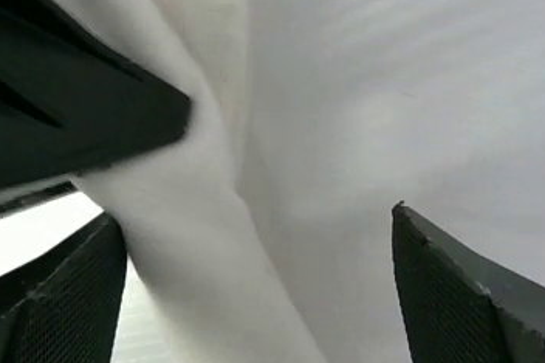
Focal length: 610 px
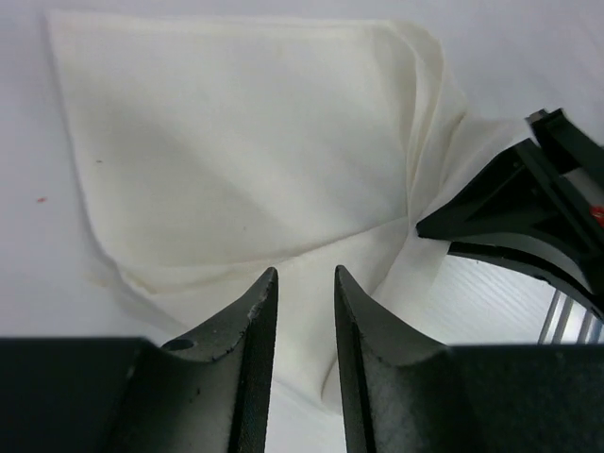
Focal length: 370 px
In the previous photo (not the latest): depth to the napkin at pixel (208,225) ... 16.6 cm
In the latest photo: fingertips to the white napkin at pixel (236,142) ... 10.2 cm
